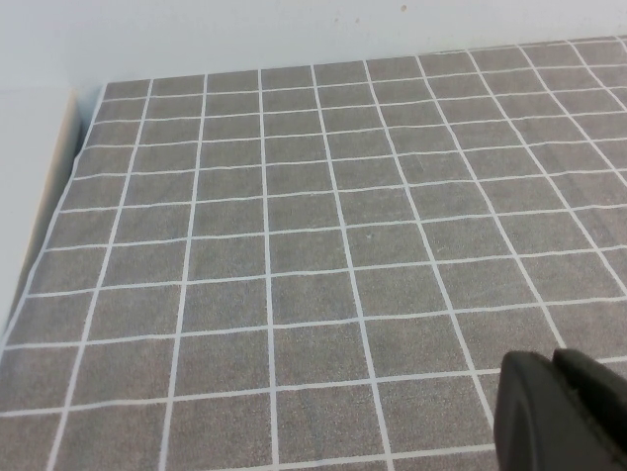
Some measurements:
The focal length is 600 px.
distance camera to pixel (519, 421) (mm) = 96
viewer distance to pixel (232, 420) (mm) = 279
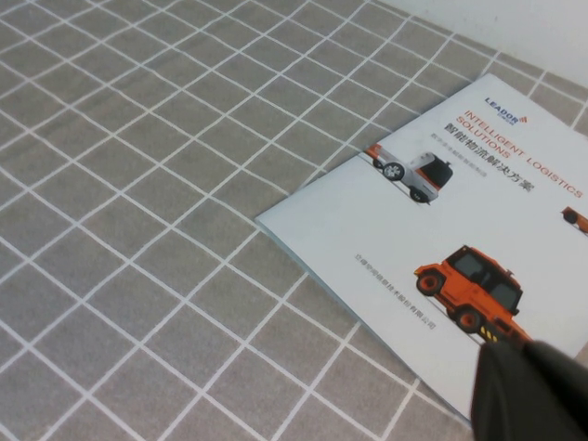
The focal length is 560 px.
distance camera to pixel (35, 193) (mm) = 404
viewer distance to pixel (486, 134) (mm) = 497
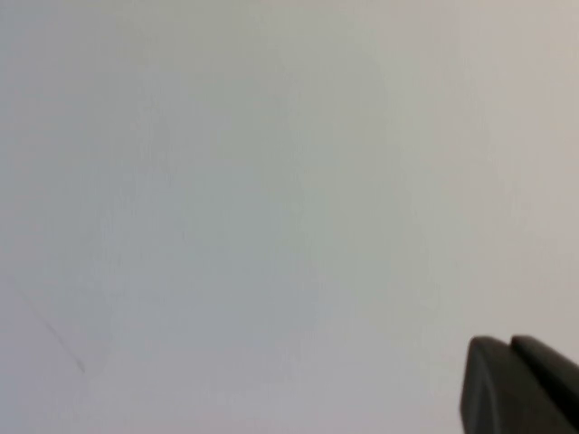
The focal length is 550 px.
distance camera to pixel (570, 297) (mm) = 579
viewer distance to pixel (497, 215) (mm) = 571
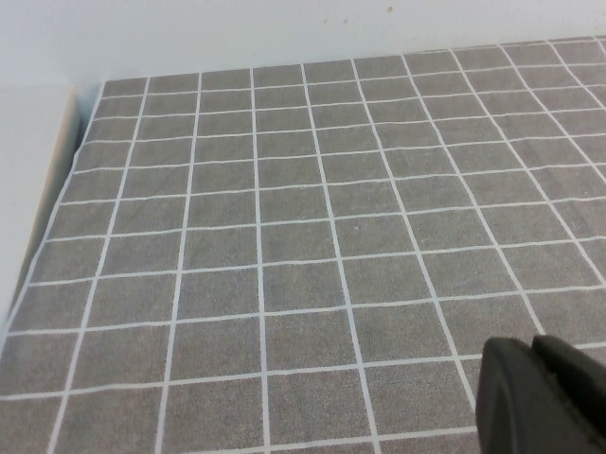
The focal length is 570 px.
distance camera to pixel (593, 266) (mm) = 339
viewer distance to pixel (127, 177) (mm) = 427
